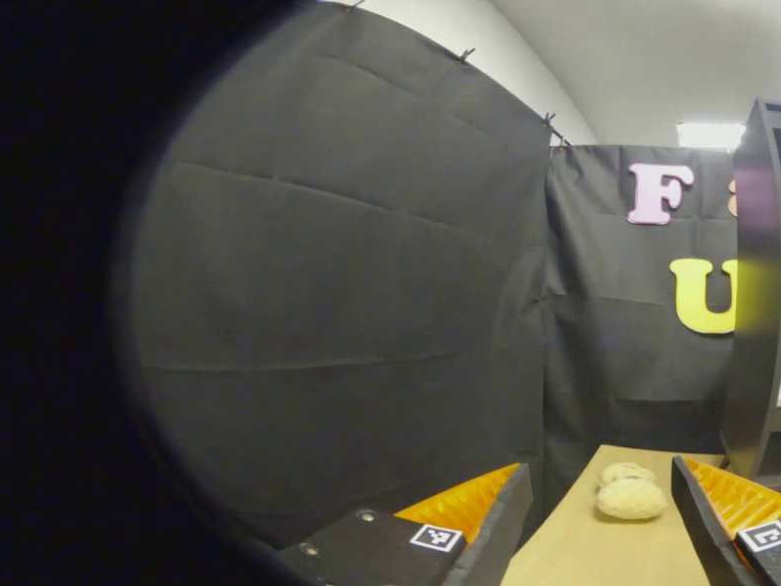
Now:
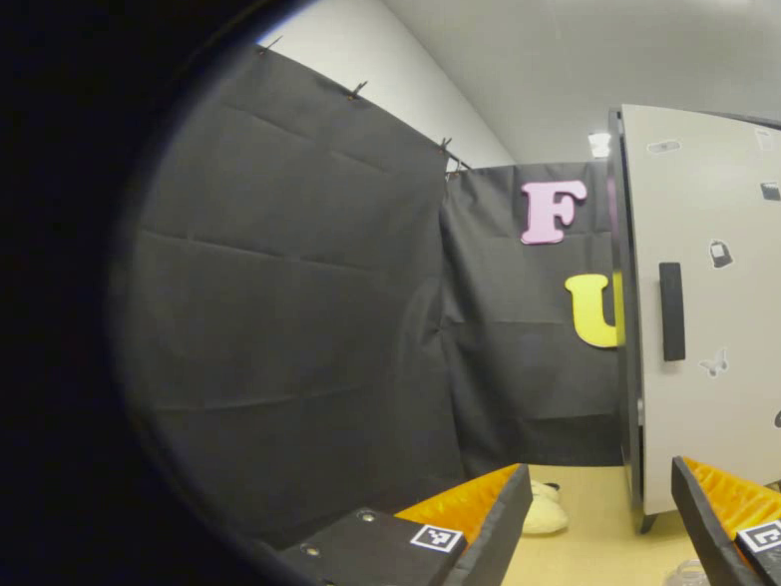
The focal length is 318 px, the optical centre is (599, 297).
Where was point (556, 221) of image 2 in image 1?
[663, 203]
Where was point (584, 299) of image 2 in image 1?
[687, 284]
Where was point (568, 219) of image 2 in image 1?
[675, 202]
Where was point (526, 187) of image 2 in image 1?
[633, 167]
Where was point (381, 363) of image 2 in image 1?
[479, 330]
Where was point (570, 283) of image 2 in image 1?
[674, 265]
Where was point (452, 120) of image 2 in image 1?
[547, 99]
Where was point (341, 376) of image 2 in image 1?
[436, 340]
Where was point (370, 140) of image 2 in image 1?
[479, 104]
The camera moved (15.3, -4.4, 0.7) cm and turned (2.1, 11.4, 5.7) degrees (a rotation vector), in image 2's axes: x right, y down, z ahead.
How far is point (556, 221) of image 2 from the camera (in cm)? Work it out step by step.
Same point in image 1: (663, 203)
Lens distortion: too large to triangulate
Depth by eye ≈ 132.8 cm
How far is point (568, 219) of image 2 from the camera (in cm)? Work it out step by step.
Same point in image 1: (675, 202)
Lens distortion: too large to triangulate
Depth by eye ≈ 131.9 cm
